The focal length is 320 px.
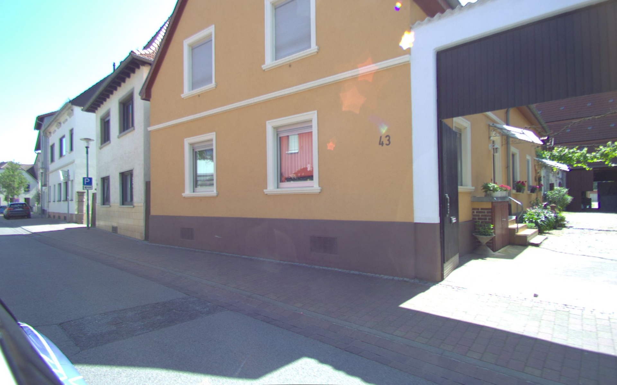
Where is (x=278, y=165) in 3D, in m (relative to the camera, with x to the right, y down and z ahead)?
(-0.64, -0.63, 8.02)

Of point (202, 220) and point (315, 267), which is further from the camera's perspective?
point (202, 220)

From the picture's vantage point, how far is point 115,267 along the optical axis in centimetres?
1112

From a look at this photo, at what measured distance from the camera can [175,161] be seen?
1037 centimetres

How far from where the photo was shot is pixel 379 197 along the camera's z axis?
6194mm

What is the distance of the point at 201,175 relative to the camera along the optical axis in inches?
411

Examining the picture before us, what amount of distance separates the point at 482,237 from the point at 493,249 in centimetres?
36

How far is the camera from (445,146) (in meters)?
5.55

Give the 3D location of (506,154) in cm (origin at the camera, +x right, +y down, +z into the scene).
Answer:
(704, -125, 1112)

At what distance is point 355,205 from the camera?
6.49 m

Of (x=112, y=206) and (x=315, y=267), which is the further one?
(x=112, y=206)

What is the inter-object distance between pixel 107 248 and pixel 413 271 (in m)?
14.8

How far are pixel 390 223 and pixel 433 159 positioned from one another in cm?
136

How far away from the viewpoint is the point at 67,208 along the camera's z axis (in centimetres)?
2408

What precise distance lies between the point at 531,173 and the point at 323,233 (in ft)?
45.4

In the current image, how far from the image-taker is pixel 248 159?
841 cm

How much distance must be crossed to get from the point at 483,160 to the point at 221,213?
7.63m

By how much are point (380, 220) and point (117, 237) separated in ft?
41.5

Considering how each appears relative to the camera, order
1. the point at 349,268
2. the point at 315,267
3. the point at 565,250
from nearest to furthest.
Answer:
the point at 349,268 → the point at 315,267 → the point at 565,250

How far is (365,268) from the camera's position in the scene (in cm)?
621

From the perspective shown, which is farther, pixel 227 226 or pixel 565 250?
pixel 565 250

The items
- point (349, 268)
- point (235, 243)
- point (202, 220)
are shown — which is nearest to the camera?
point (349, 268)

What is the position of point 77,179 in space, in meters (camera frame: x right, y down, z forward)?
(-15.81, -0.82, 22.42)
